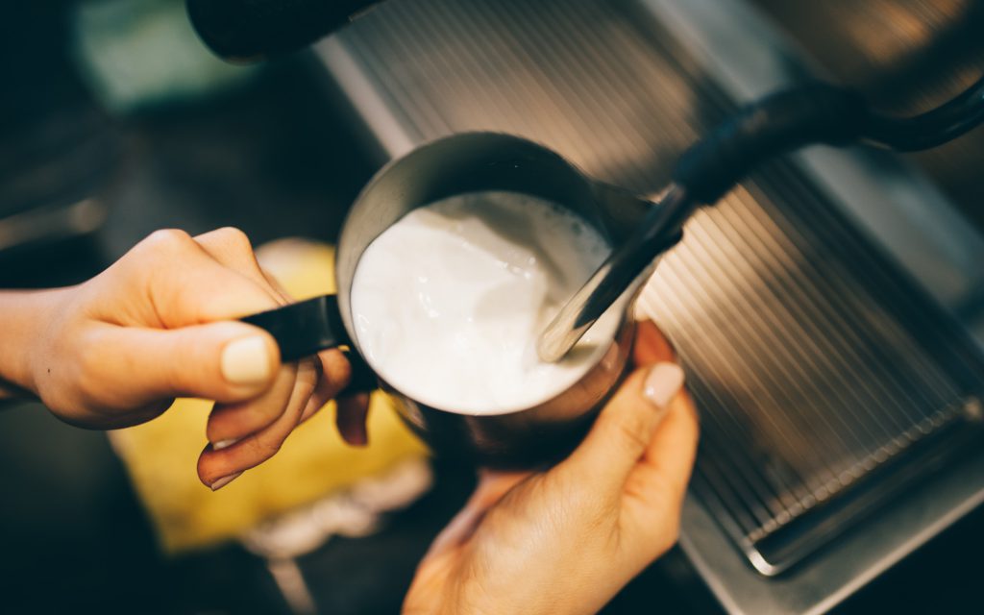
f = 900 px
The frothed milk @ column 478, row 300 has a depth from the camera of 272 mm.
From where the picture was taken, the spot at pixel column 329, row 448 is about 435 mm away.
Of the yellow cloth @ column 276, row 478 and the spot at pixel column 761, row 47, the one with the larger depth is the yellow cloth @ column 276, row 478.
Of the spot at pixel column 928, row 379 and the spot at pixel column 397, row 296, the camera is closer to the spot at pixel column 397, row 296.
